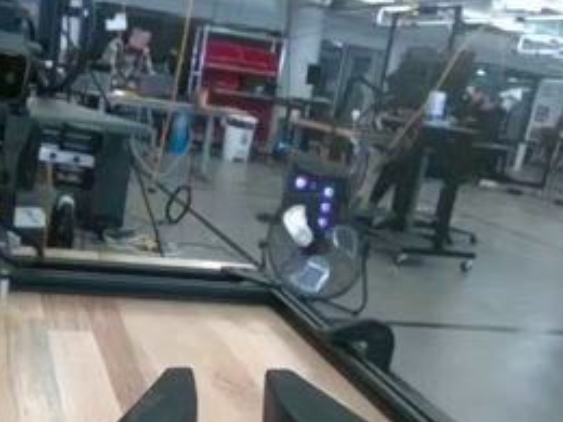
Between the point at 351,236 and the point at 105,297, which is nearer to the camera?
the point at 105,297

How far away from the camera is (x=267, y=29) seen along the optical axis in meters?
5.40

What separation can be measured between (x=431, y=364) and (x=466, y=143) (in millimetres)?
2331

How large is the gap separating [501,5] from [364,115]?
156.3cm

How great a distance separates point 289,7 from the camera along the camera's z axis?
5518 millimetres

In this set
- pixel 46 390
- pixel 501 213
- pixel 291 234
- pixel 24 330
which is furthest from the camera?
pixel 501 213

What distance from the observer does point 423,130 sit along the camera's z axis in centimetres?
515.8

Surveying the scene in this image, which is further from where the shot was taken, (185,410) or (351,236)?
(351,236)

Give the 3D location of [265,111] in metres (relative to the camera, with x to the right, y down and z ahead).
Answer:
(-0.143, -0.736, 5.398)

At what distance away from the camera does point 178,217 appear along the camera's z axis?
412.8 centimetres

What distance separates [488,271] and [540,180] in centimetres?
102.8

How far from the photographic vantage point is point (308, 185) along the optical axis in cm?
443.8

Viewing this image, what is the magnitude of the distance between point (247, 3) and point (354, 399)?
16.731 ft

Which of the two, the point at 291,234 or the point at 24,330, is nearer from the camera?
the point at 24,330

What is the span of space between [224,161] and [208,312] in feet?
14.82

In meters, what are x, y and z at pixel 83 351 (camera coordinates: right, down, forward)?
(-0.175, 0.124, 0.598)

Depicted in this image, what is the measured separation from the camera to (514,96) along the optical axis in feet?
18.66

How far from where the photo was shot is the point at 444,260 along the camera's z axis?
5.19 m

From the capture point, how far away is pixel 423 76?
5280 millimetres

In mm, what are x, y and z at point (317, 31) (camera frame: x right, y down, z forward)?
(244, -1367, 5651)

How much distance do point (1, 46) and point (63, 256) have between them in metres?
0.37

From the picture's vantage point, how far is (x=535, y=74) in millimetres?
5710

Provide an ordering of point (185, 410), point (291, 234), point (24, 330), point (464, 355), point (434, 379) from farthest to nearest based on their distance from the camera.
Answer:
point (291, 234), point (464, 355), point (434, 379), point (24, 330), point (185, 410)
